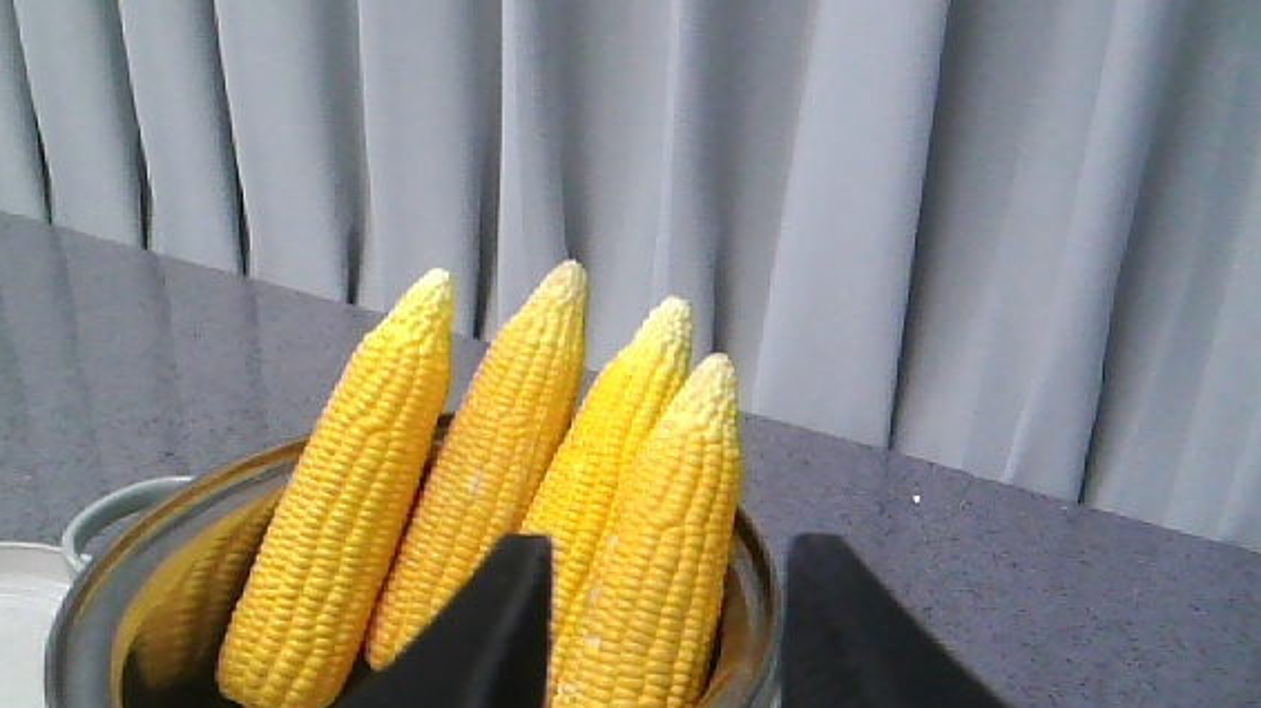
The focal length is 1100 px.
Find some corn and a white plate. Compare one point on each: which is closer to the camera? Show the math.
Corn: pixel (333, 532), depth ≈ 41.5 cm
White plate: pixel (12, 581), depth ≈ 55.8 cm
Compare the depths: 41.5 < 55.8
Answer: corn
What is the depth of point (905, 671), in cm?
9.0
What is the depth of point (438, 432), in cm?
45.7
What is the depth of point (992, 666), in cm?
56.3
